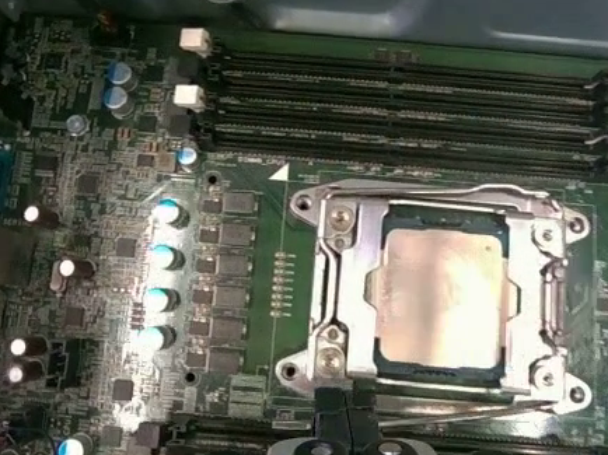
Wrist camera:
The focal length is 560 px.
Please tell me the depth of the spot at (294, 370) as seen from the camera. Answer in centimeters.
It's about 18.5 centimeters away.
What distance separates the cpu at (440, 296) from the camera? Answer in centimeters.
Estimated at 17.9 centimeters.
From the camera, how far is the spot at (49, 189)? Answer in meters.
0.191 meters from the camera.
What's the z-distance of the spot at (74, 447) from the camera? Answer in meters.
Roughly 0.172 meters from the viewpoint.
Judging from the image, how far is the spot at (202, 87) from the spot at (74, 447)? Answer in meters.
Best guess: 0.120 meters.
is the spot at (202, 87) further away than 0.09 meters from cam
Yes
